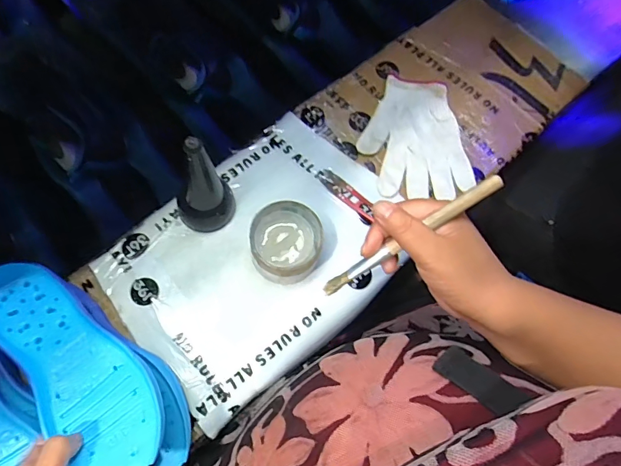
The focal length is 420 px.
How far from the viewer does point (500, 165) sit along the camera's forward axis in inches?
23.60

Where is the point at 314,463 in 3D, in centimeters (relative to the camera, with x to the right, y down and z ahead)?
(0.2, 15.1, 26.9)

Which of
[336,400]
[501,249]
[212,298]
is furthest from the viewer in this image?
[501,249]

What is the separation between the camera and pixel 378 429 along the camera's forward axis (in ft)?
0.904

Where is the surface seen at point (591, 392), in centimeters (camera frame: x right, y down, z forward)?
(15.3, 8.7, 23.3)

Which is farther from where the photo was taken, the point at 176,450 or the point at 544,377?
the point at 176,450

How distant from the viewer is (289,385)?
356 millimetres

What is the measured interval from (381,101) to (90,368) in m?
0.495

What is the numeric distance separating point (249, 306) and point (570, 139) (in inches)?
31.22

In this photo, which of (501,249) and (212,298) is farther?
(501,249)

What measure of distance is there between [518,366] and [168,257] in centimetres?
37.7

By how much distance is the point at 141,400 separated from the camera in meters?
0.360

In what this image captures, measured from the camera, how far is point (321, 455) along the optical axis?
272 millimetres

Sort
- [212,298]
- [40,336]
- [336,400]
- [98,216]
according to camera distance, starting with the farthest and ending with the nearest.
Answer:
[98,216] → [212,298] → [40,336] → [336,400]

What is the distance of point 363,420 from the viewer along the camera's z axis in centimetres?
28.3

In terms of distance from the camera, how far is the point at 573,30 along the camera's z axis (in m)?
0.706

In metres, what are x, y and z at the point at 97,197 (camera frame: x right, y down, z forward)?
(-0.298, -0.049, 0.570)

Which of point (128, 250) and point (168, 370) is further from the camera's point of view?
point (128, 250)

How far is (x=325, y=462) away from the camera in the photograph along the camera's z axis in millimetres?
268

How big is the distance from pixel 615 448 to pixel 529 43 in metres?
0.666

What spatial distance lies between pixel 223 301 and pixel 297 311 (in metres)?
0.087

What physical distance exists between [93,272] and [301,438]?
32.6 centimetres

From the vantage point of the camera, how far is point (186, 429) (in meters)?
0.409
